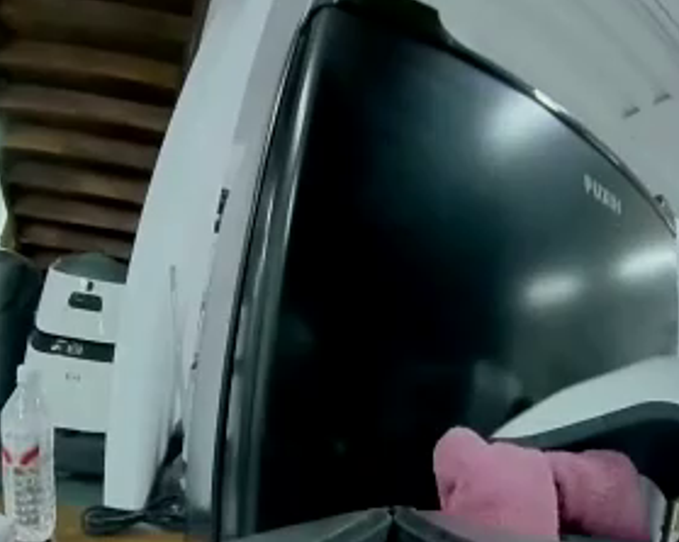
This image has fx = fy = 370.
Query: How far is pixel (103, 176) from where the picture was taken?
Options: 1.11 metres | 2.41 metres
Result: 2.41 metres
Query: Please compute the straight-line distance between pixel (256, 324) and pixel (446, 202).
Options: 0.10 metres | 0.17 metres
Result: 0.10 metres
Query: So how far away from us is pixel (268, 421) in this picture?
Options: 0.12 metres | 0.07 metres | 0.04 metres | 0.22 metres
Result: 0.12 metres
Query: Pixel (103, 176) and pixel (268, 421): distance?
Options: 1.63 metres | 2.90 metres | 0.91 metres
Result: 2.90 metres
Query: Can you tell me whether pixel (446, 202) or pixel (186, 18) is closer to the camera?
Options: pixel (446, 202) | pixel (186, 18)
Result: pixel (446, 202)
